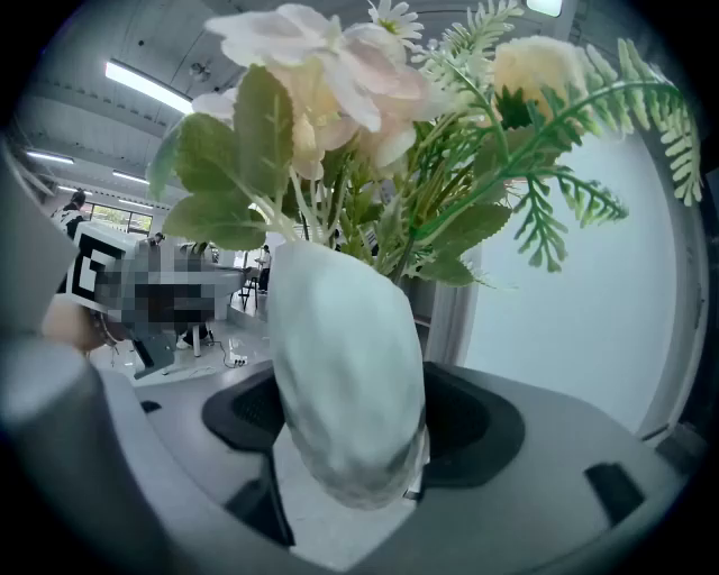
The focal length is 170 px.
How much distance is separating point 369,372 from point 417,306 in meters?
0.839

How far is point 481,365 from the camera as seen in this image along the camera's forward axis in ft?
1.567

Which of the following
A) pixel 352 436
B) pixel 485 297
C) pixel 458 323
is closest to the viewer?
pixel 352 436

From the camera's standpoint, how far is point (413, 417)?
0.199ft

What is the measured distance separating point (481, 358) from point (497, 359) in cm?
5.8

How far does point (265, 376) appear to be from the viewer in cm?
5.8

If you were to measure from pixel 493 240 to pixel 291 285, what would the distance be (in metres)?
0.648

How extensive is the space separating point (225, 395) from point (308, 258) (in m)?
0.057

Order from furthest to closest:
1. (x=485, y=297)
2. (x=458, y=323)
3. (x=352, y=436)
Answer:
(x=458, y=323)
(x=485, y=297)
(x=352, y=436)

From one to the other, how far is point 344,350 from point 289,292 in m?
0.029

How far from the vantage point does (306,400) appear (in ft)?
0.180

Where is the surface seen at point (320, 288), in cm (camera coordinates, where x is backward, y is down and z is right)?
(-5.6, 0.2, -1.3)

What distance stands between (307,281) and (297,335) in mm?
19

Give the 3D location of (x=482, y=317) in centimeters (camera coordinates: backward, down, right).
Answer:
(-48.7, 11.3, 40.5)

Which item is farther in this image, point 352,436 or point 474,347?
point 474,347

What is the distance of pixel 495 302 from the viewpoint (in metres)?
0.472

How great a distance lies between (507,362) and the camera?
0.442 m

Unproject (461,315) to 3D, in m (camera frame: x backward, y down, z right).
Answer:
(-0.596, 0.123, 0.391)

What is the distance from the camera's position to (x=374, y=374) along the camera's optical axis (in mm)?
56

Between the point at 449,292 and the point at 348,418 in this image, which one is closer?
the point at 348,418

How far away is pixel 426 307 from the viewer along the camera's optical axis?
30.83 inches

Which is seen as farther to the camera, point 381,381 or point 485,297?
point 485,297

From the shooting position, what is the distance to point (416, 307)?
2.775 feet
